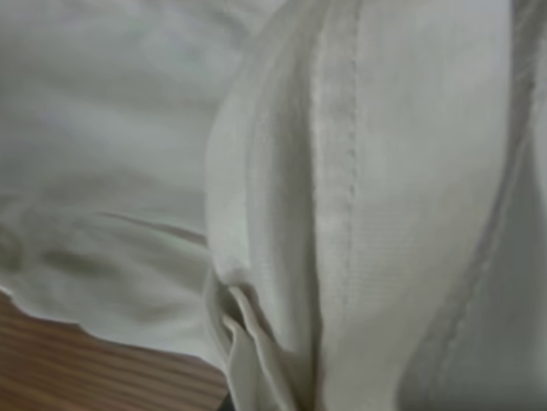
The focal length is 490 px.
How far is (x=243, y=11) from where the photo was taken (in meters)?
0.15

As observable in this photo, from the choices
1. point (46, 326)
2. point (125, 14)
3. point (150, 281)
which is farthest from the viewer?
point (46, 326)

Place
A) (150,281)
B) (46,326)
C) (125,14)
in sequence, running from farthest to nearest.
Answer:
1. (46,326)
2. (150,281)
3. (125,14)

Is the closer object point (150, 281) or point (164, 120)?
point (164, 120)

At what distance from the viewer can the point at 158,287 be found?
0.697 feet

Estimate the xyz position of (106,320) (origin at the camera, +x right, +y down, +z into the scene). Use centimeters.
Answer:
(-7.2, 5.0, 22.4)

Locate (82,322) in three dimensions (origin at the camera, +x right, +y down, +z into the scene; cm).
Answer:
(-8.4, 5.2, 22.9)

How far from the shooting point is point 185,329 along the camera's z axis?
21.3 cm

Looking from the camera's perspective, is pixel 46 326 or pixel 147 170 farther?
pixel 46 326

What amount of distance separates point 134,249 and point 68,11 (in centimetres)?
9.4

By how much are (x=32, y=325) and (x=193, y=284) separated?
0.13 metres

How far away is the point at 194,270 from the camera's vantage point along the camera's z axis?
204 mm

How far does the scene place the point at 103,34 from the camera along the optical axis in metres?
0.18

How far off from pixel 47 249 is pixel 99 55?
96 millimetres

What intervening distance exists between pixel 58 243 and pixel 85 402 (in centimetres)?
11.4

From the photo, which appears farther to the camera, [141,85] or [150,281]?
[150,281]

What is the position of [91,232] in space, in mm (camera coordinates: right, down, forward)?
(-77, 11, 217)

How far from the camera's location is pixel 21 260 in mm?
235

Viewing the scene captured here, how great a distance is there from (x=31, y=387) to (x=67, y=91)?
0.670 feet

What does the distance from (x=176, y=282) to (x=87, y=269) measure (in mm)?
44

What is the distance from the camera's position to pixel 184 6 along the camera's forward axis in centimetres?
16.1

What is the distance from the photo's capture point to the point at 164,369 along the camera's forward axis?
0.812ft

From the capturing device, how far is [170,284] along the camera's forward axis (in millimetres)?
210
